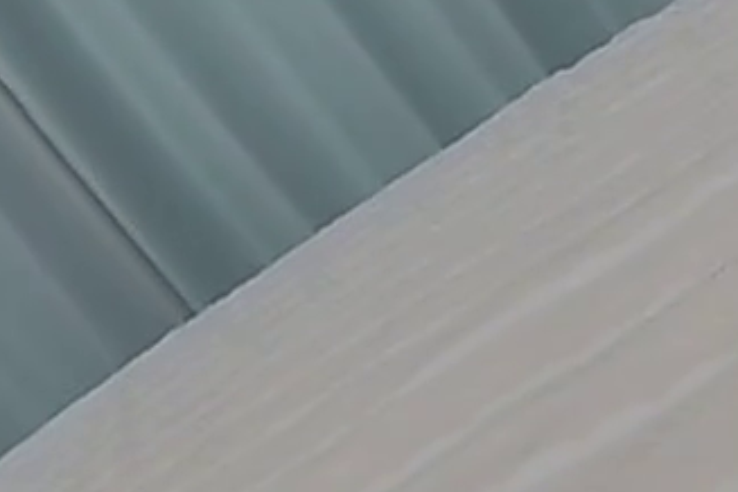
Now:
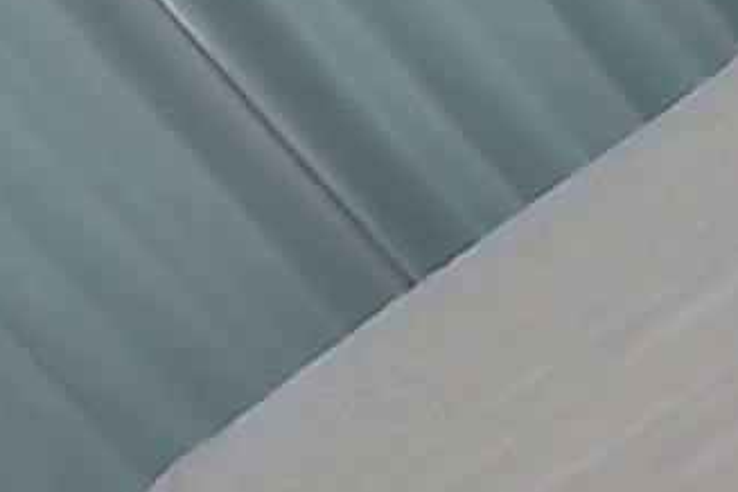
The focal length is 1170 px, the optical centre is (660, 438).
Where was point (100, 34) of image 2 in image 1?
out of view
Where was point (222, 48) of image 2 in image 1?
[5, 62]
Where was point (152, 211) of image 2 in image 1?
out of view
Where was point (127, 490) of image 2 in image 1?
out of view
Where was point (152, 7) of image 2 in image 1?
out of view
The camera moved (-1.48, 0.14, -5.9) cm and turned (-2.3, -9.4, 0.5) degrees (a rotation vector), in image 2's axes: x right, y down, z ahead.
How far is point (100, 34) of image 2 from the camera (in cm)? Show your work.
Same point in image 1: out of view, so can't triangulate
Depth ≈ 158.3 cm
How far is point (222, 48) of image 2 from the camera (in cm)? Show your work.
Same point in image 1: (5, 62)
Lens distortion: too large to triangulate
Depth ≈ 156.8 cm
